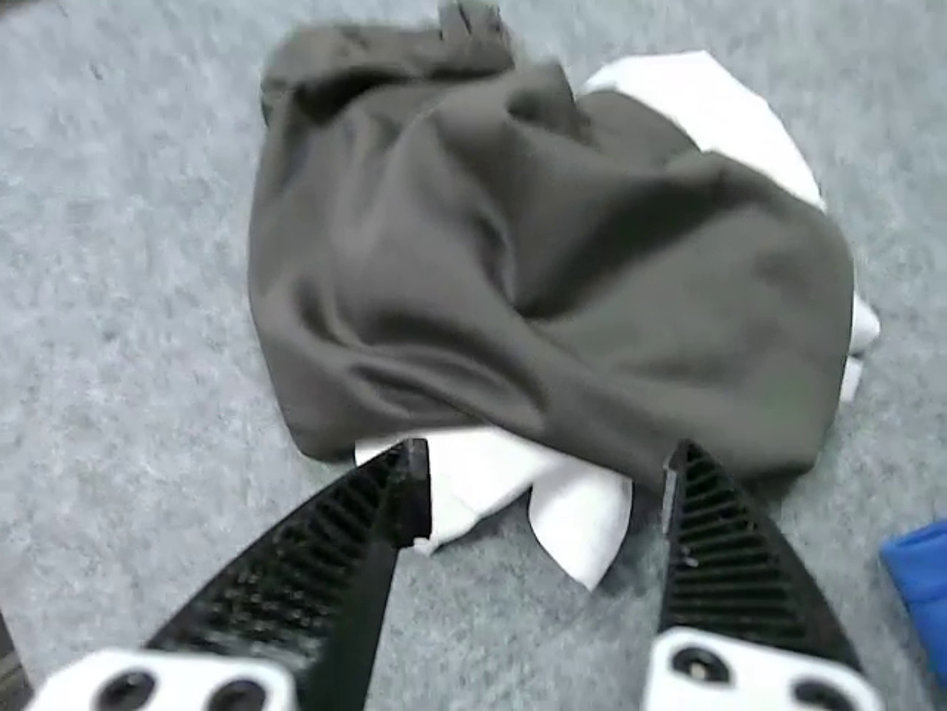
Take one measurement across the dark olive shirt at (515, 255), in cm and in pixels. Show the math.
True size ≈ 23.8 cm
Edges: (249, 233), (853, 285)
Size in pixels = sqrt((853 - 249)^2 + (285 - 233)^2) = 606 px
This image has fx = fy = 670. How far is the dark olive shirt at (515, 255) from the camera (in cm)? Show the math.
Depth = focal length * true size / size in pixels = 670 * 23.8 / 606 = 26.3 cm
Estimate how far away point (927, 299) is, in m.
0.25
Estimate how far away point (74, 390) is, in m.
0.29
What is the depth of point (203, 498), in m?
0.27
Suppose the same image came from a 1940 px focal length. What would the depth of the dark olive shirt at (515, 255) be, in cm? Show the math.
Depth = focal length * true size / size in pixels = 1940 * 23.8 / 606 = 76.2 cm
